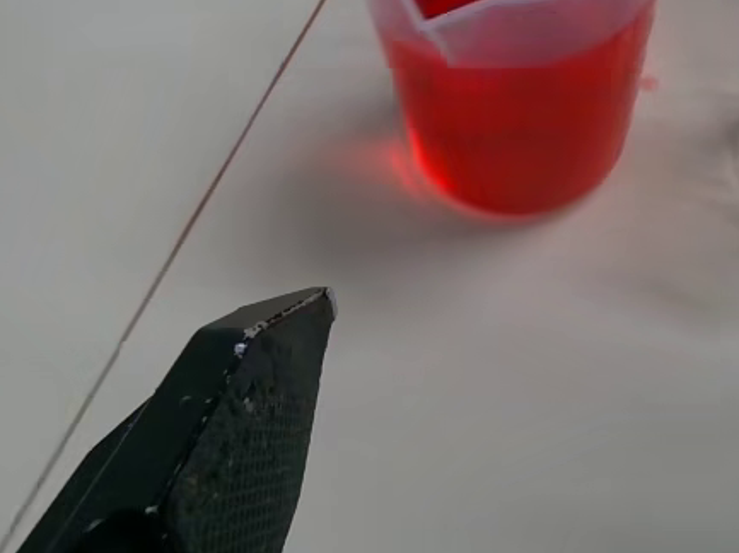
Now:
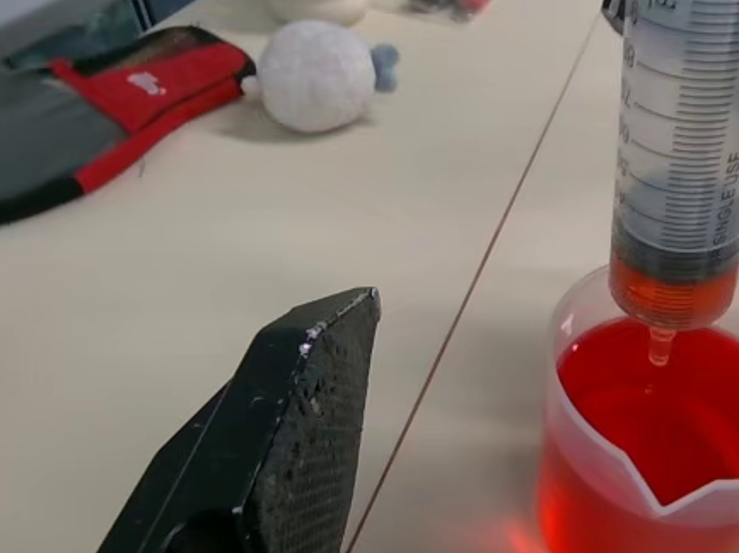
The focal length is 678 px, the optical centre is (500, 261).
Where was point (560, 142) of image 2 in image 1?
out of view
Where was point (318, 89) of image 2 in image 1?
out of view
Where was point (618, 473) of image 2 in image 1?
[401, 15]
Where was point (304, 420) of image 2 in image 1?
on the gripper
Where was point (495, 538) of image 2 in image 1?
[367, 155]
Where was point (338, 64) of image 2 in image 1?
out of view
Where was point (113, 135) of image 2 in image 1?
out of view
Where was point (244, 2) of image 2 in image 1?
out of view
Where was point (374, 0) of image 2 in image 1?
out of view
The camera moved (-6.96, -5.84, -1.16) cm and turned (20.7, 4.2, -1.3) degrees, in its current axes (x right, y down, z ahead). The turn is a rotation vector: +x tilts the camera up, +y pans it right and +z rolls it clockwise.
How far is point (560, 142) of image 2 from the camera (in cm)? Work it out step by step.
Match in image 1: out of view, so can't triangulate
Depth by eye ≈ 48.0 cm
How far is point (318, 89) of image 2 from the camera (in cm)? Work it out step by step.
Match in image 1: out of view, so can't triangulate
Depth by eye ≈ 44.2 cm
